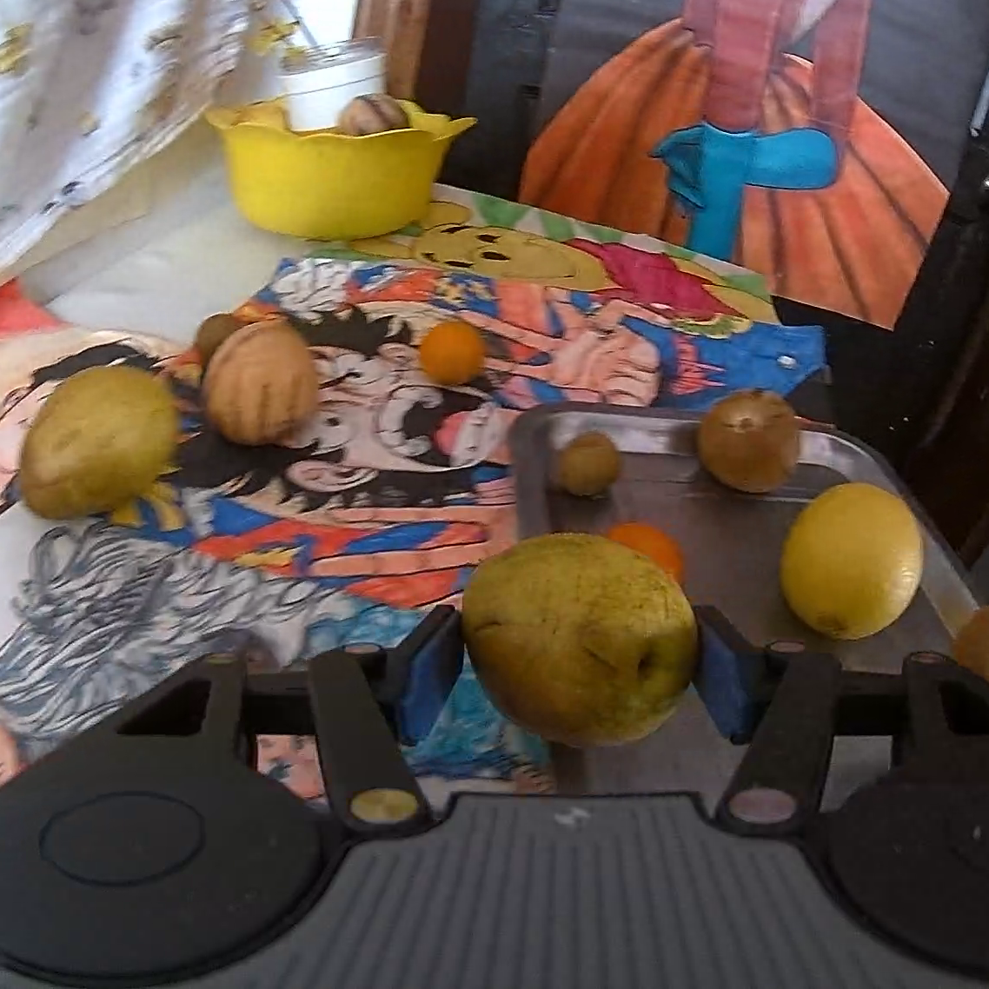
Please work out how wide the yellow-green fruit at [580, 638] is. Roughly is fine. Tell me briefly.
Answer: Probably around 46mm.
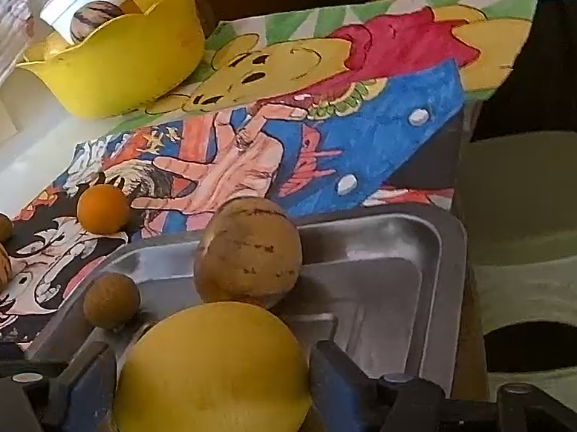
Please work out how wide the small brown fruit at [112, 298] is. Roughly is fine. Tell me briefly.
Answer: Probably around 29mm.
